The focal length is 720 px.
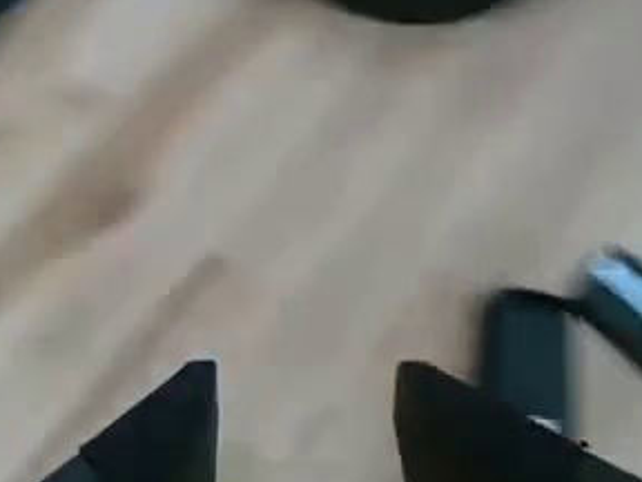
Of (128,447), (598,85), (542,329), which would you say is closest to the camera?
(128,447)

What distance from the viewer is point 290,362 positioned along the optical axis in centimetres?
33.7

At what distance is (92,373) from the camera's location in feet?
1.075

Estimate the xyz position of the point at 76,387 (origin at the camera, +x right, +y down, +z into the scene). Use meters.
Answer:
(-0.114, 0.068, 0.324)

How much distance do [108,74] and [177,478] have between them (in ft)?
1.229

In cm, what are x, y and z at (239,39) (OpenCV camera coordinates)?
(-4.9, -11.8, 42.7)

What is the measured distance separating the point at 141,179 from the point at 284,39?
4.85 inches

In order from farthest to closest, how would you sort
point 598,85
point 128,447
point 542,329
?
point 598,85 → point 542,329 → point 128,447

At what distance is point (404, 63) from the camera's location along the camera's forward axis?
424mm

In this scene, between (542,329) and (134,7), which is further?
(134,7)

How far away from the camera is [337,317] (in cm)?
34.8

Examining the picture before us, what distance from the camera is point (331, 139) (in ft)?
1.300

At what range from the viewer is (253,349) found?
1.110 ft

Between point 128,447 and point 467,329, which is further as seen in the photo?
point 467,329

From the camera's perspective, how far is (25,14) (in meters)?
0.426

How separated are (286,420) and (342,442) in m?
0.027

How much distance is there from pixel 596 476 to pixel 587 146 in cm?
36.0

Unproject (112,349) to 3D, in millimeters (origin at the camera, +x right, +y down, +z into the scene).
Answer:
(-100, 51, 334)

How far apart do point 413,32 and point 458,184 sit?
0.105m

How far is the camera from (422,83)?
418 mm

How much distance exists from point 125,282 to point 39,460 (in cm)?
9.3

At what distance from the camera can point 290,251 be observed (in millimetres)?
364
